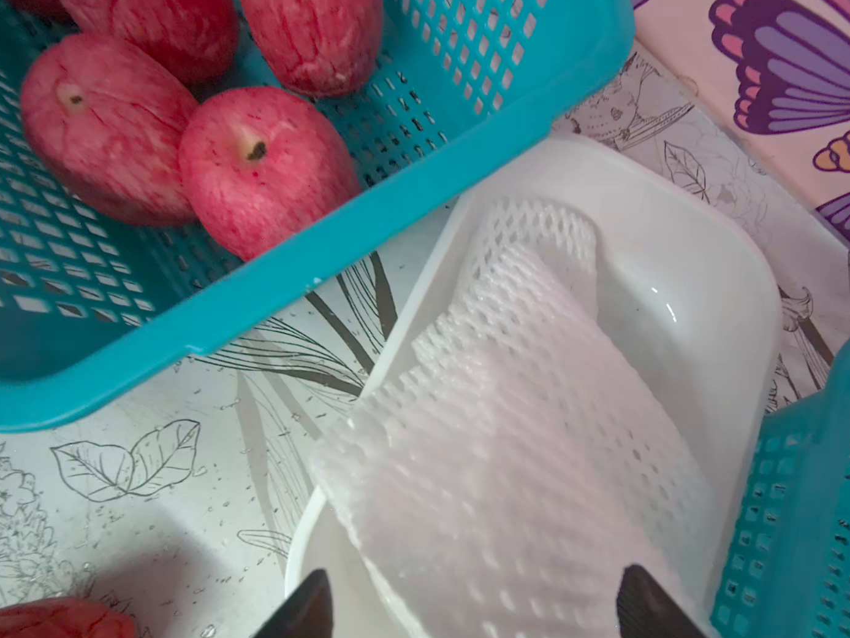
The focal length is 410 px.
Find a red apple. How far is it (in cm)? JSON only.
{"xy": [268, 172], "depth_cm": 16.6}
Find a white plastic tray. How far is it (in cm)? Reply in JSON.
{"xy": [689, 305], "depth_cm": 24.0}
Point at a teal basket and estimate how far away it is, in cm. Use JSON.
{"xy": [51, 302], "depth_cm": 15.1}
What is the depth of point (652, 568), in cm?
14.3
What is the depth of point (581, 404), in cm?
15.6
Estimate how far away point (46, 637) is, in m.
0.152
